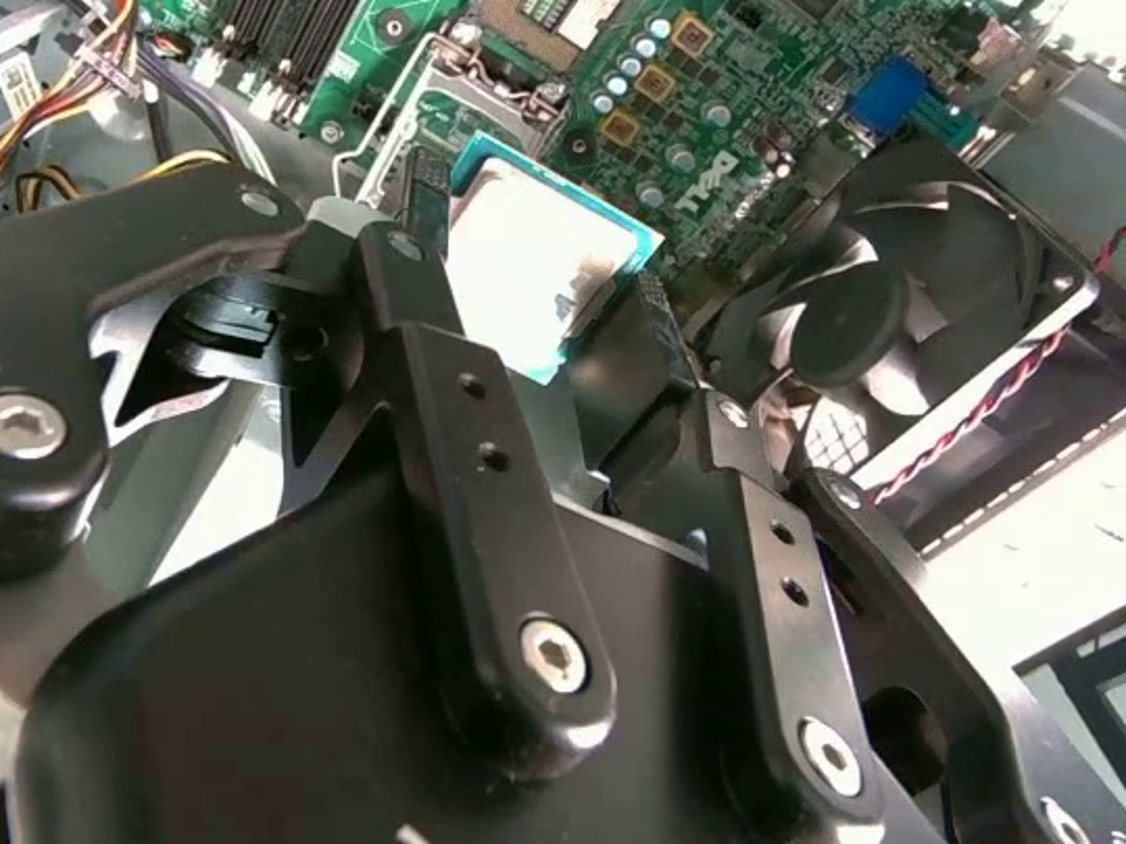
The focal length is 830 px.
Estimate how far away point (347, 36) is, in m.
0.271
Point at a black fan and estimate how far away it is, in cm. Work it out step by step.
Position in the image: (916, 286)
Endpoints: (809, 390), (994, 195)
Apparent size = sqrt((994 - 809)^2 + (390 - 195)^2) = 269 px
Actual size ≈ 6.3 cm
Distance = focal length * actual size / apparent size = 830 * 6.3 / 269 = 19.4 cm
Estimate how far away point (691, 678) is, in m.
0.078
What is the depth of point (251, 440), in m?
0.189
